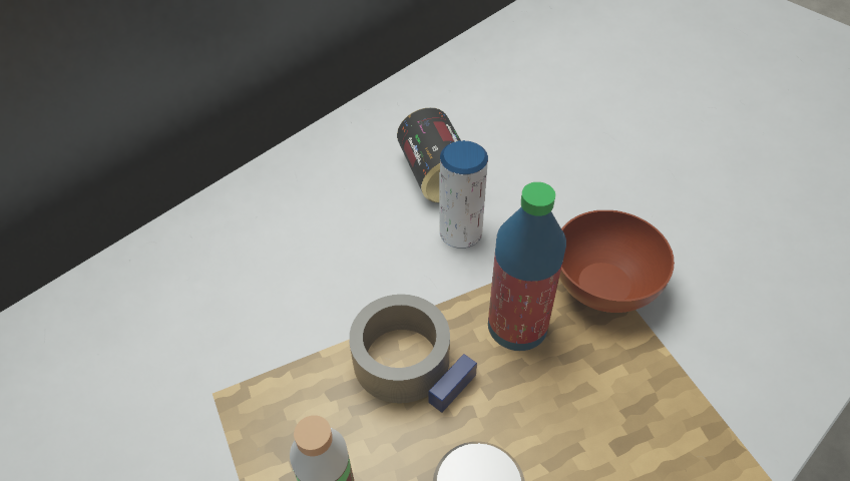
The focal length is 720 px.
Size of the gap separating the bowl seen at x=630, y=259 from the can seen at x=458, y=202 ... 0.092 meters
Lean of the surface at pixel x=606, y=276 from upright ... 90°
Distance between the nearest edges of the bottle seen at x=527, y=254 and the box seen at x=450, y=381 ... 0.047 meters
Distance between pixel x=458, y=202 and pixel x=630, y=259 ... 0.217 meters
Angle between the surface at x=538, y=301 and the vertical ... 0°
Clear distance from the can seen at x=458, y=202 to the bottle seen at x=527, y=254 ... 0.088 meters
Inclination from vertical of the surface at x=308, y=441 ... 90°
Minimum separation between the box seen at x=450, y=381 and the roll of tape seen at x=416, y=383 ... 0.004 meters
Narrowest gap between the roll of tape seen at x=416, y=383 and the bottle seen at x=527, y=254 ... 0.051 meters
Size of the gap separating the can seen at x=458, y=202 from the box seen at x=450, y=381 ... 0.160 meters
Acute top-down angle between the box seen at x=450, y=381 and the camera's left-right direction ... 50°
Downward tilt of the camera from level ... 50°
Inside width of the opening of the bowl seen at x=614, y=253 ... 0.125 meters
